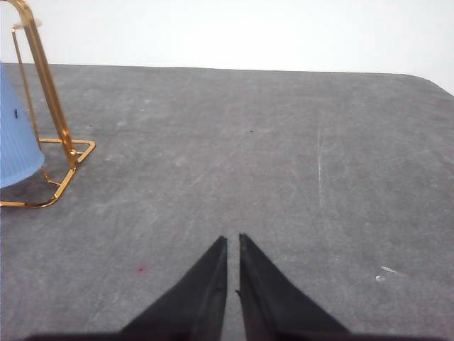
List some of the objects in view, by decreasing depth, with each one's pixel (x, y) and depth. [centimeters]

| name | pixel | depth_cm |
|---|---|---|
| gold metal stand | [75, 150] | 35.0 |
| light blue container | [20, 155] | 27.0 |

